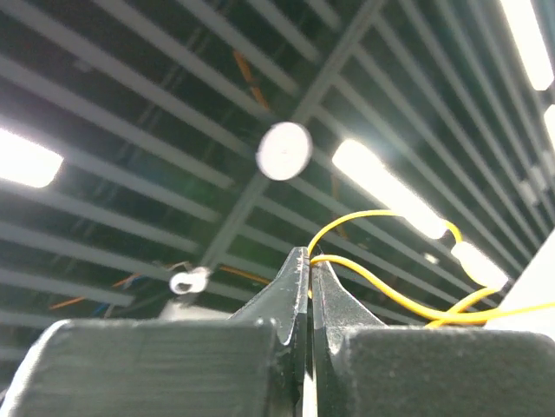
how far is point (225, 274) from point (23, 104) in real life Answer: It's about 0.95 m.
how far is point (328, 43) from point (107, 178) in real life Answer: It's about 0.95 m.
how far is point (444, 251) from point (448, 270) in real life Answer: It's about 0.25 m.
